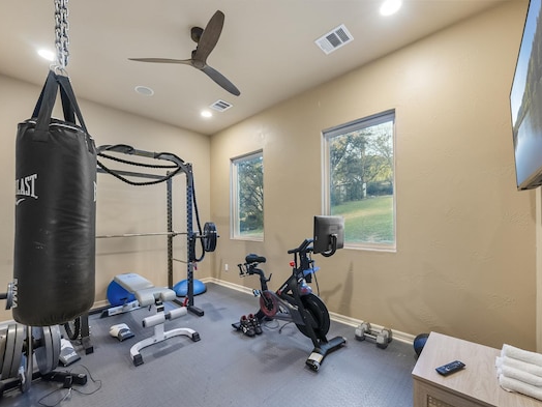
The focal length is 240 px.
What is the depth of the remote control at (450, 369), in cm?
113.4
